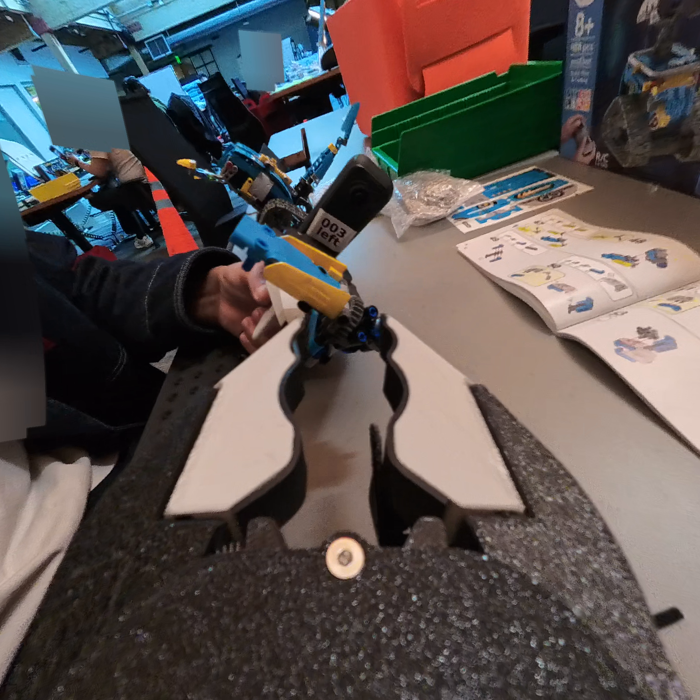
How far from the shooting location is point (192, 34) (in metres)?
5.044

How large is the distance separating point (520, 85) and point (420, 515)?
802 mm

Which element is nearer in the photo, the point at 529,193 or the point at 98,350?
the point at 98,350

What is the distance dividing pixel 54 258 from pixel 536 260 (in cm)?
53.5

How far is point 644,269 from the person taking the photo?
26.4 cm

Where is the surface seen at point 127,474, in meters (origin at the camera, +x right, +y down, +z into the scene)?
(-0.048, 0.027, 0.070)

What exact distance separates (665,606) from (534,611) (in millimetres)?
167

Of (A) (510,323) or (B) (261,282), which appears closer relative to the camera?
(B) (261,282)

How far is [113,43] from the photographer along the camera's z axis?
498.7cm

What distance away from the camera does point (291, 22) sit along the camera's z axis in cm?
500.4

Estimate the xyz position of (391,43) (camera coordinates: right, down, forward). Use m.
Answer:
(0.076, -0.557, 0.593)

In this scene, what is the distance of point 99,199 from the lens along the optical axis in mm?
2865

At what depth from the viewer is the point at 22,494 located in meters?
0.288

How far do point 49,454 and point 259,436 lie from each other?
410mm

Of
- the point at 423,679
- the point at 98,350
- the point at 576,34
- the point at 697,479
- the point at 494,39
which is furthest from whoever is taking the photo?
the point at 494,39

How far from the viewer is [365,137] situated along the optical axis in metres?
0.999

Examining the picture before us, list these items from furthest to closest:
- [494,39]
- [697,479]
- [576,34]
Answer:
1. [494,39]
2. [576,34]
3. [697,479]

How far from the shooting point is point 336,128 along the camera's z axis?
4.095ft

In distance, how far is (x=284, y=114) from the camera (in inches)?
106.78

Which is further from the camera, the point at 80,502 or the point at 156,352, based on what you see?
the point at 156,352

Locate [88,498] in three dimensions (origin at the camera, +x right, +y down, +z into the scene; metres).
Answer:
(-0.259, 0.148, 0.317)

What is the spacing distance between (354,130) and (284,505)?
1321mm

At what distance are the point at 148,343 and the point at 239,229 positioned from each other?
31.5 cm
